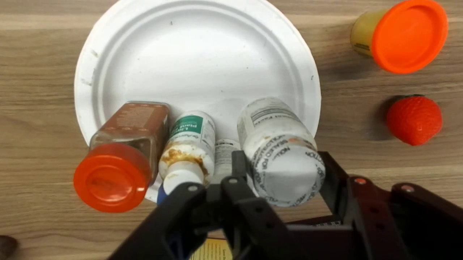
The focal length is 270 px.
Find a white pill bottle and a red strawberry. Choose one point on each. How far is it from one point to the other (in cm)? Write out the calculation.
White pill bottle: at (277, 147), depth ≈ 14.0 cm
Red strawberry: at (415, 120), depth ≈ 23.4 cm
Gap across the image ≈ 13.8 cm
Depth gap = 23.4 - 14.0 = 9.4 cm
Distance = √(gap across the image² + depth gap²) = √(13.8² + 9.4²) = 16.7 cm
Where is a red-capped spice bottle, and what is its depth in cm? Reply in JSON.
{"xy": [120, 159], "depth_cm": 15.8}
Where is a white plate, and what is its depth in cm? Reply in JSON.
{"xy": [195, 68], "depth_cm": 24.1}
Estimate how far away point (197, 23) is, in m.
0.23
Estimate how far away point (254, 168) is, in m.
0.15
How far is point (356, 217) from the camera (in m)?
0.10
